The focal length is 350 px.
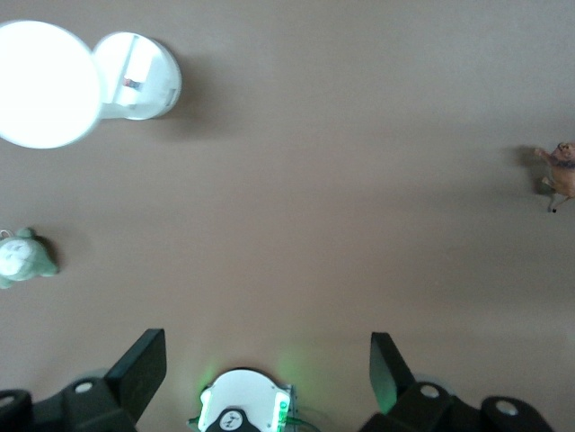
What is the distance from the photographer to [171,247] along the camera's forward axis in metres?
0.627

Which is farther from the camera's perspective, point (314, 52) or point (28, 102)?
point (314, 52)

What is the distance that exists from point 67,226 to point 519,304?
828mm

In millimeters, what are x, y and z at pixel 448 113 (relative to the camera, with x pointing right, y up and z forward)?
(237, 158, 517)

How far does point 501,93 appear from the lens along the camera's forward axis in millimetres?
502

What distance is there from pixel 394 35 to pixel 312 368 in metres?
0.608

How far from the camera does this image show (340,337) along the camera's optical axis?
670 mm

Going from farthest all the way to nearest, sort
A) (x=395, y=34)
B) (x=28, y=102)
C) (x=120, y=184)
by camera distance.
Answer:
(x=120, y=184) > (x=395, y=34) > (x=28, y=102)

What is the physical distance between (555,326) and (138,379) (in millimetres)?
751

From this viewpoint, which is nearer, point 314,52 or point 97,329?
point 314,52

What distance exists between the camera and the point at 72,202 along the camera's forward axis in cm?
61.0

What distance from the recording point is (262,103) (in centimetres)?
53.0

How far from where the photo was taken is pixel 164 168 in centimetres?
57.7

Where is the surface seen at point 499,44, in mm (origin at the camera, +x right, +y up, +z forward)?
(291, 244, 481)

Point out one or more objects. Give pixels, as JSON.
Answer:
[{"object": "lion", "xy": [562, 173]}]

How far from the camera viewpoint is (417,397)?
0.102 meters

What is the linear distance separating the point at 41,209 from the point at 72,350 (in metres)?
0.316

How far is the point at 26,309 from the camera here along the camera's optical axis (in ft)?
2.295
